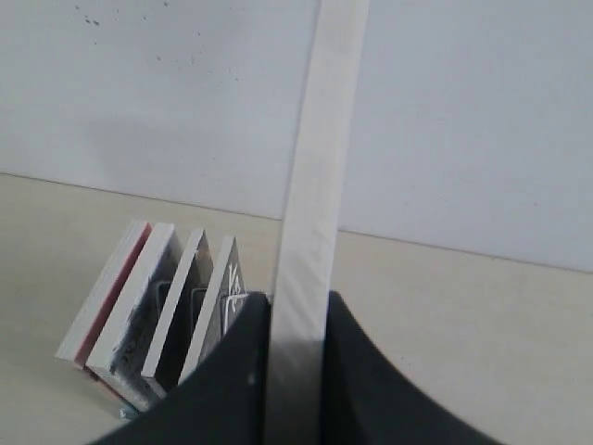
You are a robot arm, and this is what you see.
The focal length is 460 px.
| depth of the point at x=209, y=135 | 0.591 m |
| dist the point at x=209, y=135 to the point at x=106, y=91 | 0.136 m |
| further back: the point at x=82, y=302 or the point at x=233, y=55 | the point at x=82, y=302 |
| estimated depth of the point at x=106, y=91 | 0.570 m |
